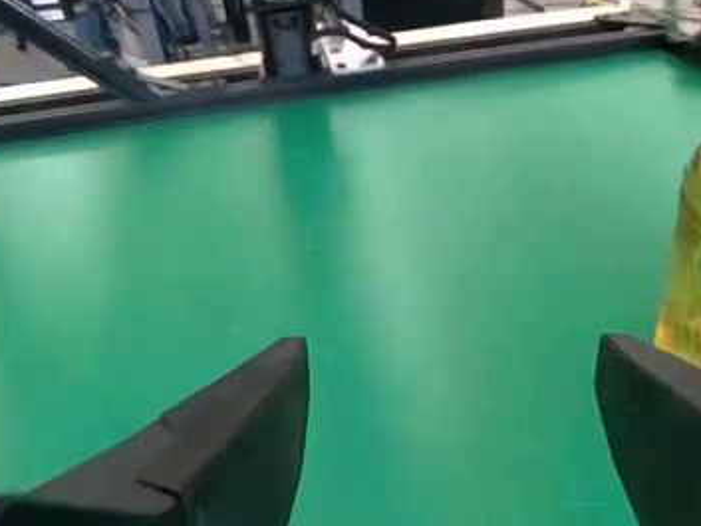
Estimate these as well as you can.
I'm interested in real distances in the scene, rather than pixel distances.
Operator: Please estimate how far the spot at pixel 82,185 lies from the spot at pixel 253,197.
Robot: 146 millimeters
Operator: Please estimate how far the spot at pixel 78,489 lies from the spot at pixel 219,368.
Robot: 256 millimeters
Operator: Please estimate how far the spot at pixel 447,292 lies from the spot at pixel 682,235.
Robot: 126 millimeters
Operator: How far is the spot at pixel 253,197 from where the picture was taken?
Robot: 454 millimeters
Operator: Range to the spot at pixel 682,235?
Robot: 242 millimeters
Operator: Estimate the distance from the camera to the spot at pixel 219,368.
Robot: 312 millimeters
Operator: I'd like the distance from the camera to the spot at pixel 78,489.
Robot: 60 millimeters
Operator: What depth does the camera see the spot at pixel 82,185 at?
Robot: 502 millimeters
